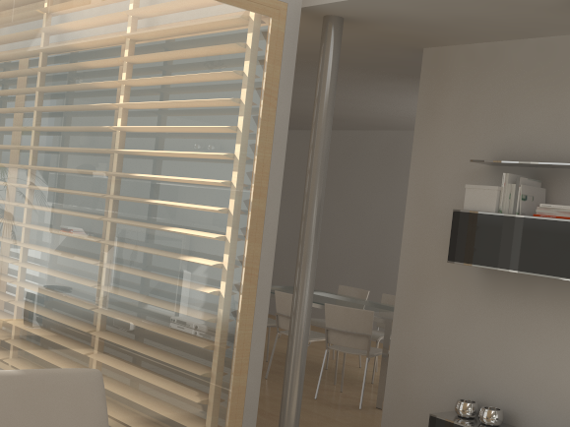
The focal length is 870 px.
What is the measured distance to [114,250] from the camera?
14.3ft

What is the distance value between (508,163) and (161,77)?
1993 millimetres

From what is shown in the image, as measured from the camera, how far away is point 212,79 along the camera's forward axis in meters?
4.64

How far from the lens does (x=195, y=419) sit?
472 centimetres

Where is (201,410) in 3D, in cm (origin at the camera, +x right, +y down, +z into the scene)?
(-46, 108, 475)

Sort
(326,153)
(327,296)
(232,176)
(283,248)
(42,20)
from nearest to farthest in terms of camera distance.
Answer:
1. (42,20)
2. (232,176)
3. (326,153)
4. (327,296)
5. (283,248)

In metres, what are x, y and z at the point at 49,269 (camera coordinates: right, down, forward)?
(-1.10, 0.26, 4.14)

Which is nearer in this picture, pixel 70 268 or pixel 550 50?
pixel 70 268

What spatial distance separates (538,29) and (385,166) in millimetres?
6366

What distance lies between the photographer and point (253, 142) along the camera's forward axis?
15.9 ft

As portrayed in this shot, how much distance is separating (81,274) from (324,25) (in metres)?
2.04

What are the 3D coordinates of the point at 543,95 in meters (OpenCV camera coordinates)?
(1.48, -0.67, 4.97)

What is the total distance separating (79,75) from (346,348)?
3933 millimetres

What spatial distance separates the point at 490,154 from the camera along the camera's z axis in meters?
5.23

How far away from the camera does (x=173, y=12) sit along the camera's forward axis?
176 inches

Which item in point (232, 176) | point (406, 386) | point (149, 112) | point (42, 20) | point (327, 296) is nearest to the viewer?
point (42, 20)

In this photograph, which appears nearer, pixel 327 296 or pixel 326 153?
pixel 326 153

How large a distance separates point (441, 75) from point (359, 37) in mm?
576

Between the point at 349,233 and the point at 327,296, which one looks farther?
the point at 349,233

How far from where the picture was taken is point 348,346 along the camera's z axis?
282 inches

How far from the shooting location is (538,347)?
191 inches

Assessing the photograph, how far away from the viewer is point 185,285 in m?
4.62

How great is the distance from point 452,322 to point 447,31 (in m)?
1.76
